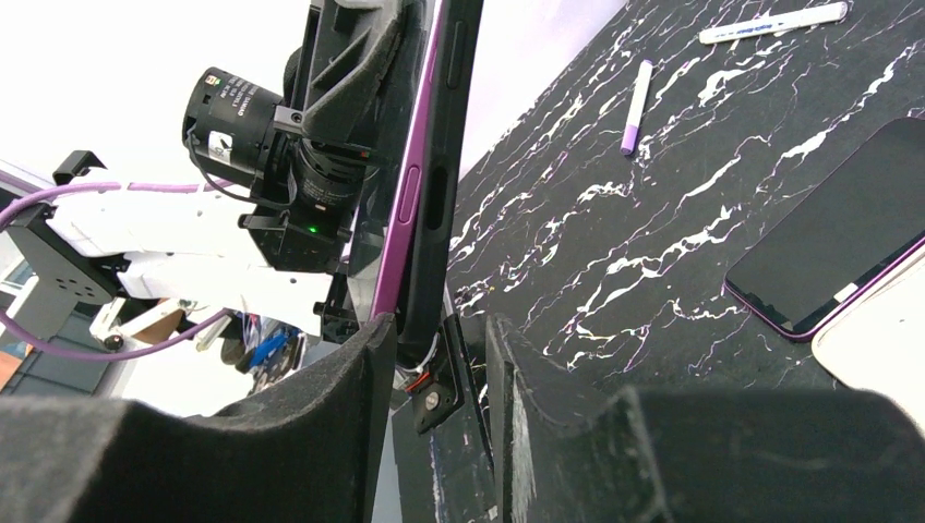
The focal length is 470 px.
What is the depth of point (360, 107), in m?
0.202
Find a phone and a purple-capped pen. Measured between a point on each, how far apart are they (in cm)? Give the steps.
Phone: at (852, 229), depth ≈ 28.0 cm
Purple-capped pen: at (634, 119), depth ≈ 48.3 cm
Difference in the image plane ≈ 14.1 cm
Depth difference = 48.3 − 28.0 = 20.3 cm
Straight-line distance = √(difference in the image plane² + depth difference²) = √(14.1² + 20.3²) = 24.7 cm
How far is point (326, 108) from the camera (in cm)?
20.3
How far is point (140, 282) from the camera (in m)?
0.447
